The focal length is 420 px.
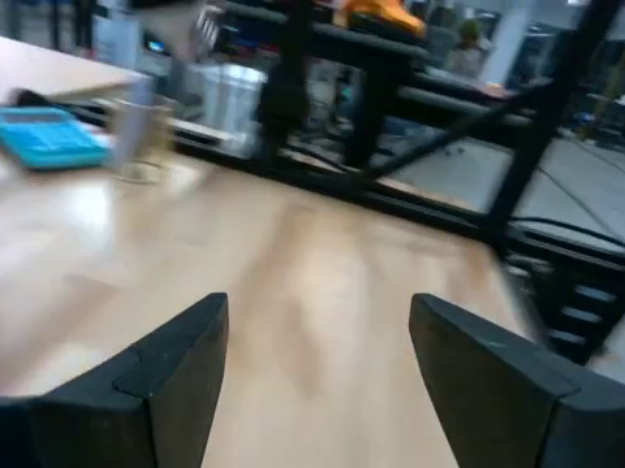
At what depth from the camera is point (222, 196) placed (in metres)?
0.577

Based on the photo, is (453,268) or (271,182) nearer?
(453,268)

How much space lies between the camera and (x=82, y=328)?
30.9cm

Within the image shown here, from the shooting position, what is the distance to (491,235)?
65.5 cm

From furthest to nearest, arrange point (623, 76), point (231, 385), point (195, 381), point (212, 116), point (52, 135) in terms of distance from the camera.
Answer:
point (623, 76) → point (212, 116) → point (52, 135) → point (231, 385) → point (195, 381)

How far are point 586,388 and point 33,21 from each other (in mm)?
4444

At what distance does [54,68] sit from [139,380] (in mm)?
1136

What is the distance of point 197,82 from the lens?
8.392 feet

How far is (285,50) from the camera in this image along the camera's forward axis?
0.621m

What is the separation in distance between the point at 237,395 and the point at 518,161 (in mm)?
506

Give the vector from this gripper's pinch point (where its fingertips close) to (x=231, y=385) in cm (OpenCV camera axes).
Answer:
(-6.2, 9.1, 19.4)

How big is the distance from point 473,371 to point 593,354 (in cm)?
76.7

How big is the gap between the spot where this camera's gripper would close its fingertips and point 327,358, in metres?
0.261

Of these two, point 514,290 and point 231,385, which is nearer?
point 231,385

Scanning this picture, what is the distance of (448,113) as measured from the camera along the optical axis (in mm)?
933

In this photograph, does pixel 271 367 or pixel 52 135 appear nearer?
pixel 271 367

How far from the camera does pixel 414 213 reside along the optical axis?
665 mm

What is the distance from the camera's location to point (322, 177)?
0.667 m

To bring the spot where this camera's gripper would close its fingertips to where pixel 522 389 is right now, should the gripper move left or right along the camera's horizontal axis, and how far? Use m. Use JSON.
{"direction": "right", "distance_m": 0.030}

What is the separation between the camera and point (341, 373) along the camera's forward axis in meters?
0.345

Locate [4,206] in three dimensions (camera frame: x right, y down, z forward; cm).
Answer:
(-32.7, -3.0, 42.2)

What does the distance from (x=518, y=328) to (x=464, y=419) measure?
0.451 metres

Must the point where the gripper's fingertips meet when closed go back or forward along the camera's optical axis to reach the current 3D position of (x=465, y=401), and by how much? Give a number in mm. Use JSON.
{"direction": "back", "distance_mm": 27}

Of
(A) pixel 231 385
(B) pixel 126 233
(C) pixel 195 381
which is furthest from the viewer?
(B) pixel 126 233

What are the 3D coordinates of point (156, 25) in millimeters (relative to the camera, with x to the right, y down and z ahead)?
(-164, -220, 432)

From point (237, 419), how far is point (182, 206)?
31.3 cm

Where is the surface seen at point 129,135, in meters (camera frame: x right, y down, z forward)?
(-0.240, -0.129, 0.536)
